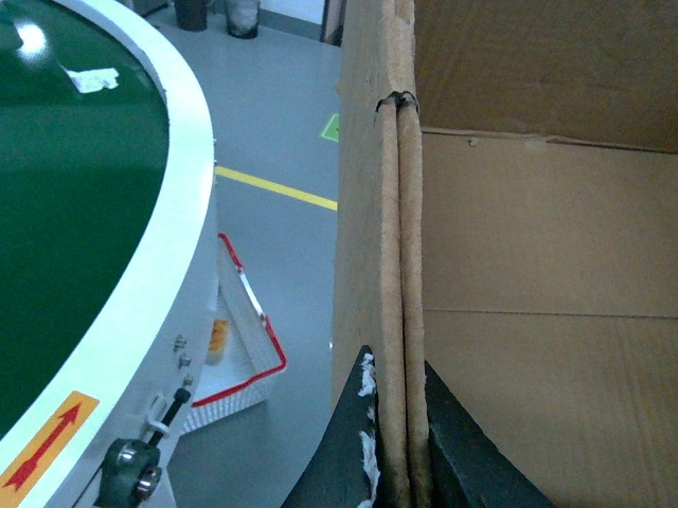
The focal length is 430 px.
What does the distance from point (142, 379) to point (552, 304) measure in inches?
14.06

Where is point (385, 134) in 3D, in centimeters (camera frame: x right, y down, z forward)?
(0.8, -2.7, 9.1)

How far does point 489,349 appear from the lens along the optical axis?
270 millimetres

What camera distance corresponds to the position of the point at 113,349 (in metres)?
0.39

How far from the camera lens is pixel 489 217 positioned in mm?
314

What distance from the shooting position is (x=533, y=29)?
0.827 feet

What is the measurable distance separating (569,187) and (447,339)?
0.17 meters

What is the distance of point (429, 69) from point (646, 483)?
0.28 m

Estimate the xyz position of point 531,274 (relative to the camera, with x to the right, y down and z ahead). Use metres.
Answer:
(0.126, 0.008, 0.298)

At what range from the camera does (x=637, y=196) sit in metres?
0.34

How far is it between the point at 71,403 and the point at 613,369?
0.41 metres

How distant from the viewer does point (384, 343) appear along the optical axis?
0.254 feet

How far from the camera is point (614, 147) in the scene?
0.35 meters

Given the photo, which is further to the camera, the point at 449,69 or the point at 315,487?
the point at 449,69

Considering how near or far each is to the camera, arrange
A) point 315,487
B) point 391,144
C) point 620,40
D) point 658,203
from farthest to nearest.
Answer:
point 658,203, point 620,40, point 391,144, point 315,487

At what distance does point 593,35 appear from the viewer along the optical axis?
0.25 meters

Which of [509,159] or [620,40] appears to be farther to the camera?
[509,159]

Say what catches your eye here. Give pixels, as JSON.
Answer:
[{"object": "curved green conveyor", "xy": [64, 201]}]
